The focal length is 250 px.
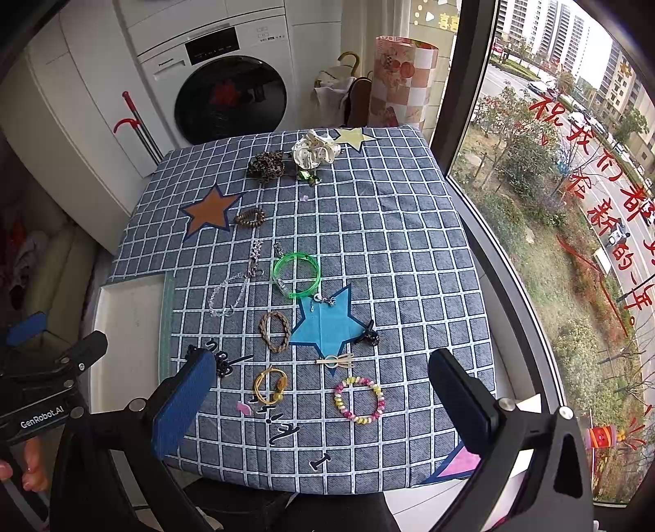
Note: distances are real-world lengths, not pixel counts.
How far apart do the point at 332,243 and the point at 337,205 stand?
8.7cm

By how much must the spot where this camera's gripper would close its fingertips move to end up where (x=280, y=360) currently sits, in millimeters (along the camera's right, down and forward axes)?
(-60, 82, 223)

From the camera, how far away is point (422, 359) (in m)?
0.338

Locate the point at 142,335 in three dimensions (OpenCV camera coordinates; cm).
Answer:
(-32.9, 10.4, 37.1)

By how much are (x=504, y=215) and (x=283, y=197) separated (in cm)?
90.9

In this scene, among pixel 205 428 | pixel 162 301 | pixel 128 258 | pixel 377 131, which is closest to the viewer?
pixel 205 428

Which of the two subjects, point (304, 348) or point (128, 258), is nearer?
point (304, 348)

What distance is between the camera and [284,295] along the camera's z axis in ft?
1.295

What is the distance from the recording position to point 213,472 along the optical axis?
275mm

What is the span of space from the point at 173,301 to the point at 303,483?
1.212 ft

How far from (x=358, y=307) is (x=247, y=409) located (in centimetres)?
22.8

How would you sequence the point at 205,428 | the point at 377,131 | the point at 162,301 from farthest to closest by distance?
the point at 377,131 → the point at 162,301 → the point at 205,428

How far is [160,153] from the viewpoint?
77.9cm

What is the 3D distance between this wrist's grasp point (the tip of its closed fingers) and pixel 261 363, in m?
0.255

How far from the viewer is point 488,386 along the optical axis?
0.999ft

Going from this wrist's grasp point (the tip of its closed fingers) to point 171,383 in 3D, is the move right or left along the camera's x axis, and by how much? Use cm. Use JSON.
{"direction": "left", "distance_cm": 5.7}

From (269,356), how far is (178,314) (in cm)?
18.6

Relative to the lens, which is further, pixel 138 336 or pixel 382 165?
pixel 382 165

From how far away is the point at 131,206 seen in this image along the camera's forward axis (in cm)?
84.9

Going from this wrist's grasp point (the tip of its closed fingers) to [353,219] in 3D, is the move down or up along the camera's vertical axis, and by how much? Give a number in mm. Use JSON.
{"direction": "up", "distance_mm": 145}

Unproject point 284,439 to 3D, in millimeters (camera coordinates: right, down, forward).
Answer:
(-50, 225, 300)

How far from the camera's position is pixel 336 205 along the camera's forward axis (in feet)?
1.526

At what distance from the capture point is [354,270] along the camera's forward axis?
1.330 ft

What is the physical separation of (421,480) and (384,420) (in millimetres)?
122

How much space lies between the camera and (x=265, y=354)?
1.172 feet

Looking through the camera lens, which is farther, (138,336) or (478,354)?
(138,336)

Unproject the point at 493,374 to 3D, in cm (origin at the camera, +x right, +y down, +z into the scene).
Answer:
(27.8, 15.3, 31.3)
